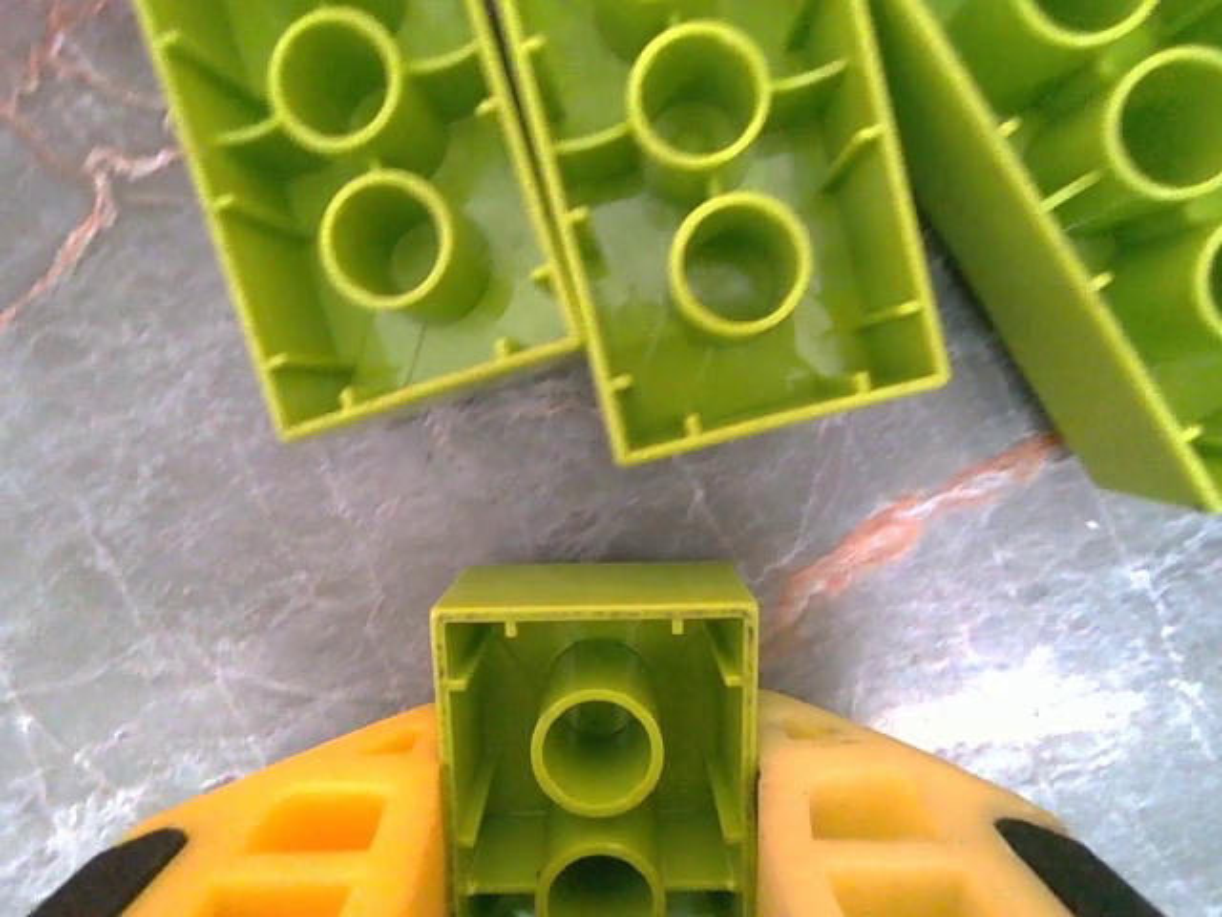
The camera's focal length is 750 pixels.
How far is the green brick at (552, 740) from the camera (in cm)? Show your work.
Physical span ≈ 3.0 cm
Edge pixels: (442, 740), (755, 740)
Span in pixels = 755 − 442 = 313 px
Depth = focal length × physical span / span in pixels = 750 × 3.0 / 313 = 7.2 cm
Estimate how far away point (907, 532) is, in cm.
9.2
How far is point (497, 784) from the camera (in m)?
0.085
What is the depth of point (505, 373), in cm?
7.7
